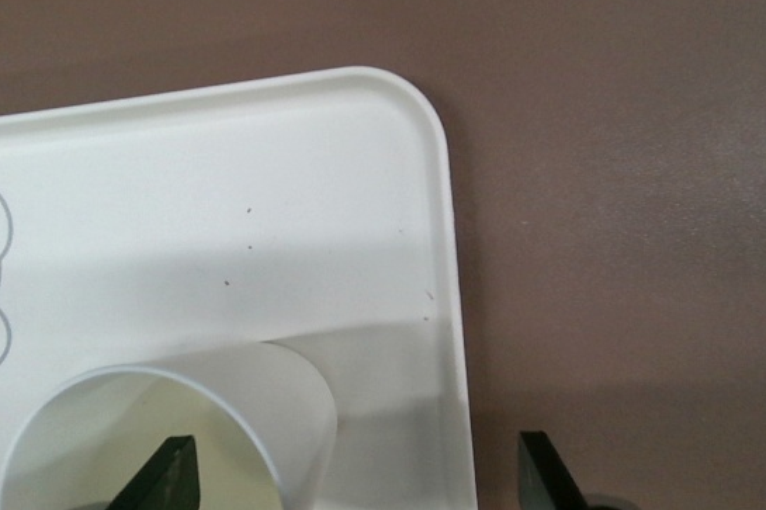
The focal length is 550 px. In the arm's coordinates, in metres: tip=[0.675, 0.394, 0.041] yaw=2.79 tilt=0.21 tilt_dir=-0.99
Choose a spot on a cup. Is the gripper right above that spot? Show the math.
Cup: at (294, 413)
Going straight down, the gripper lands at: (382, 405)
Offset right in the picture ≈ -0.015 m
Offset up in the picture ≈ 0.012 m
Picture right, in the arm's axes = (cos(yaw), sin(yaw)) = (cos(2.79), sin(2.79)) = (-0.939, 0.344)
Picture up, in the arm's axes = (-sin(yaw), cos(yaw)) = (-0.344, -0.939)
Move = offset right × picture right + offset up × picture up = -0.015 × (-0.939, 0.344) + 0.012 × (-0.344, -0.939) = (0.010, -0.016) m
New position = tip + move = (0.675, 0.394) + (0.010, -0.016) = (0.685, 0.378) m
Distance to move = √(0.010² + (-0.016)²) = 0.019 m
Lined up (within 0.02 m)? 0.019 < 0.02, so yes
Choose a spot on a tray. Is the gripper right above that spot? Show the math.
Tray: at (222, 187)
Going straight down, the gripper lands at: (382, 405)
Offset right in the picture ≈ -0.062 m
Offset up in the picture ≈ 0.083 m
Picture right, in the arm's axes = (cos(yaw), sin(yaw)) = (cos(2.79), sin(2.79)) = (-0.939, 0.344)
Picture up, in the arm's axes = (-sin(yaw), cos(yaw)) = (-0.344, -0.939)
Move = offset right × picture right + offset up × picture up = -0.062 × (-0.939, 0.344) + 0.083 × (-0.344, -0.939) = (0.030, -0.099) m
New position = tip + move = (0.675, 0.394) + (0.030, -0.099) = (0.705, 0.295) m
Distance to move = √(0.030² + (-0.099)²) = 0.103 m
Lined up (within 0.02 m)? 0.103 ≥ 0.02, so no
